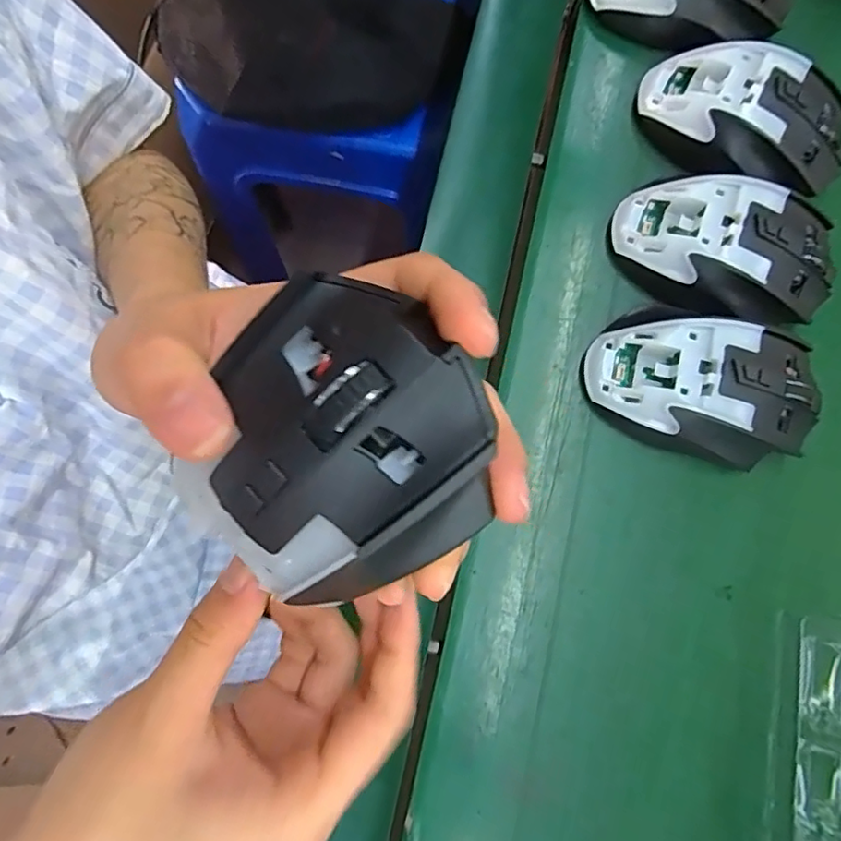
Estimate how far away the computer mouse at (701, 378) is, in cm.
29.2
